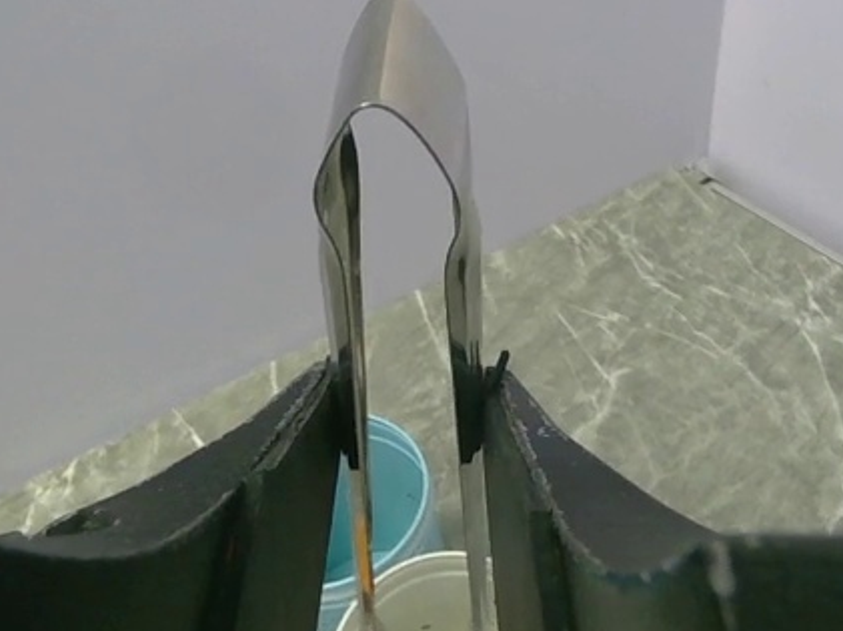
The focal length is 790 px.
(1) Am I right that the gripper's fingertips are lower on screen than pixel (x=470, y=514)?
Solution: no
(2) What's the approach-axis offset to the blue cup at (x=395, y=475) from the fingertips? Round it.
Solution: 12 cm
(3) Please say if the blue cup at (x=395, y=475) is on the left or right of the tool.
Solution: left
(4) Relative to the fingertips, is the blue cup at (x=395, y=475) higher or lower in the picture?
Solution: lower
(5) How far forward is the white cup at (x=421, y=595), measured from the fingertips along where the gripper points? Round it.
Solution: 5 cm
